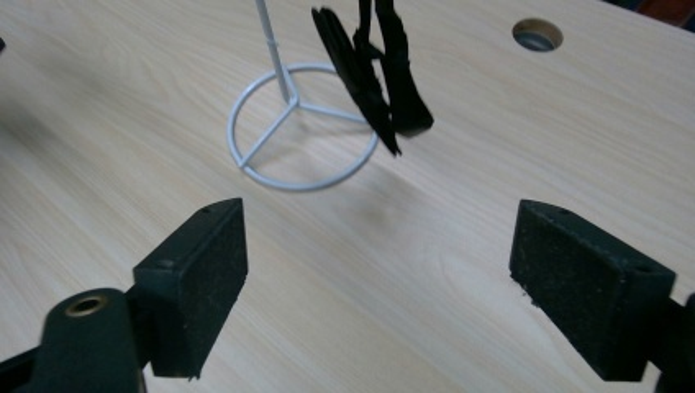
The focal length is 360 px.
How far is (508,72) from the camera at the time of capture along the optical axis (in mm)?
339

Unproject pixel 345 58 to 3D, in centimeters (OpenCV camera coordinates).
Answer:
(-0.1, -7.8, 20.1)

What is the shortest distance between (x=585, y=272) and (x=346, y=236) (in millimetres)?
209

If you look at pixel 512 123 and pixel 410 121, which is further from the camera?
pixel 512 123

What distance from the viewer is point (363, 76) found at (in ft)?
0.671

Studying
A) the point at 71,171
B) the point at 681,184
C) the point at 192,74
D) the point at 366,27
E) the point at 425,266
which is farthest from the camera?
the point at 192,74

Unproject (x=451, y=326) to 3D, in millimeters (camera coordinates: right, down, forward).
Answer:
(71, 89, 243)

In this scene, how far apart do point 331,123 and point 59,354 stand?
0.287 m

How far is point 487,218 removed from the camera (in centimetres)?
27.6

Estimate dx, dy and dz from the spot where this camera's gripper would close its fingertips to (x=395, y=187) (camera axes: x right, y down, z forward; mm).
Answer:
(31, -14, 178)

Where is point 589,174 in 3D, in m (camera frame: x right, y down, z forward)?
(0.198, -0.018, 0.289)

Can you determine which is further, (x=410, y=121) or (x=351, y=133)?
(x=351, y=133)

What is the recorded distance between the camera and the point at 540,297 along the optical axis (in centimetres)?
8.8

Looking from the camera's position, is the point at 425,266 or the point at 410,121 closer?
the point at 410,121

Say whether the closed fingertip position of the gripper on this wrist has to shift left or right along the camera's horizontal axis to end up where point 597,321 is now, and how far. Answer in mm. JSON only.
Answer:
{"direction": "right", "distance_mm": 41}

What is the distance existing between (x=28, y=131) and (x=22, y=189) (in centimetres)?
6.4

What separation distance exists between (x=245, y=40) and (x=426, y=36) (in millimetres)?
189

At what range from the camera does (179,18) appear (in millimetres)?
393

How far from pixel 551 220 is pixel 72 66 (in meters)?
0.461

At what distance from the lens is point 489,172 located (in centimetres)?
29.3

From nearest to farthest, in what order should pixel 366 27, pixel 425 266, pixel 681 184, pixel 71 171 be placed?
pixel 366 27 → pixel 425 266 → pixel 681 184 → pixel 71 171

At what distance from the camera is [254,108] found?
1.092 ft

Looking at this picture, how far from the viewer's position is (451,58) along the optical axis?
13.80 inches

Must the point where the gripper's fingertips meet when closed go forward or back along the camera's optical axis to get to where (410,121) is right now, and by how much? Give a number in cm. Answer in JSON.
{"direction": "forward", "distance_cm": 10.9}

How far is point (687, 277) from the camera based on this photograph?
0.823ft

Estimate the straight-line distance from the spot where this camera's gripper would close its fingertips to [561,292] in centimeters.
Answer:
5.3

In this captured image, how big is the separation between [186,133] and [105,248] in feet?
0.382
